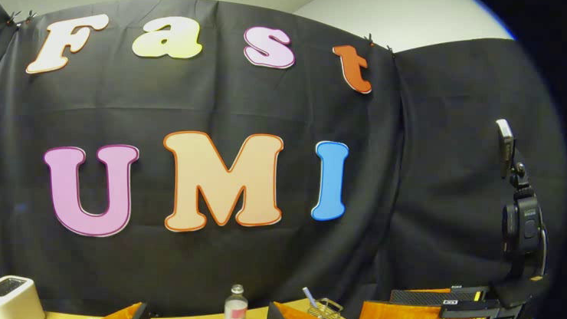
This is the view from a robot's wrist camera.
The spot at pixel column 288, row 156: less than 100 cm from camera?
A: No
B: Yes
B: Yes
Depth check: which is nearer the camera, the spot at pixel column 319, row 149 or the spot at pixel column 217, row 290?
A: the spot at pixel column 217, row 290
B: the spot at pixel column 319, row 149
A: the spot at pixel column 217, row 290
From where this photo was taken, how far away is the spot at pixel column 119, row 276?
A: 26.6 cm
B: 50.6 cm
B: 50.6 cm
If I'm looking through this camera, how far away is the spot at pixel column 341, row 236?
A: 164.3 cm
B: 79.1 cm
B: 79.1 cm
